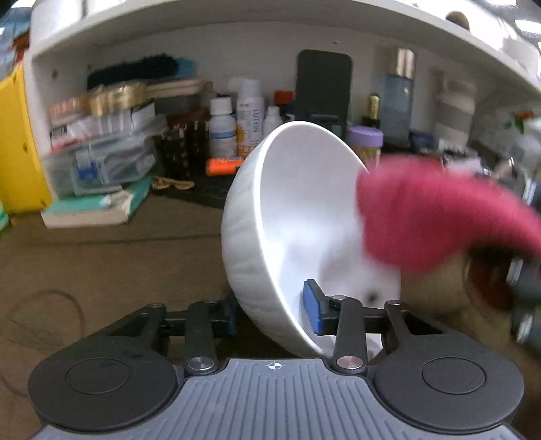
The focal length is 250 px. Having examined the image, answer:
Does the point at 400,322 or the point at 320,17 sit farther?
the point at 320,17

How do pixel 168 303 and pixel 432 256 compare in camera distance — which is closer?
pixel 432 256

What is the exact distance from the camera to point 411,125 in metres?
0.410

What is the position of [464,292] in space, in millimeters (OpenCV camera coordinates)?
(165, 55, 171)

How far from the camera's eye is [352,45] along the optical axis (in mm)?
328

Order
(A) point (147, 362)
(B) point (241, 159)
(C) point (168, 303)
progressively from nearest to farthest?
(A) point (147, 362)
(C) point (168, 303)
(B) point (241, 159)

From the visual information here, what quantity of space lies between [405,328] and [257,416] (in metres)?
0.057

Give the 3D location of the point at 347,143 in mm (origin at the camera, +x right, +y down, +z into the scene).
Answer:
(89, -108, 294)

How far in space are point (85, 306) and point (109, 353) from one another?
14.2 cm

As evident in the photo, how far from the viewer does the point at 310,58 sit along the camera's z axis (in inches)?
9.07

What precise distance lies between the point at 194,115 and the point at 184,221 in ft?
0.582

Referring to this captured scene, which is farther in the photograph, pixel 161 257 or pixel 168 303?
pixel 161 257

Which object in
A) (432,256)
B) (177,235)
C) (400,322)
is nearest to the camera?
(400,322)

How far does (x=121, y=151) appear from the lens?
0.771 feet

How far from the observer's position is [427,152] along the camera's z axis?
330 millimetres

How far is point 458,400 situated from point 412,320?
4.6 cm

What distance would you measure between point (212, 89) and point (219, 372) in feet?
1.226

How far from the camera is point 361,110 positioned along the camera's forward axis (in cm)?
39.2

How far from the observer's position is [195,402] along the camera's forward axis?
45 millimetres

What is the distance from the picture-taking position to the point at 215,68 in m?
0.340

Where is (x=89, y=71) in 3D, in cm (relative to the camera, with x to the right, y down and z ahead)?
(-32.0, -27.1, 27.6)

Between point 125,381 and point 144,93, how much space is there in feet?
1.031

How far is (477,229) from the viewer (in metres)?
0.084
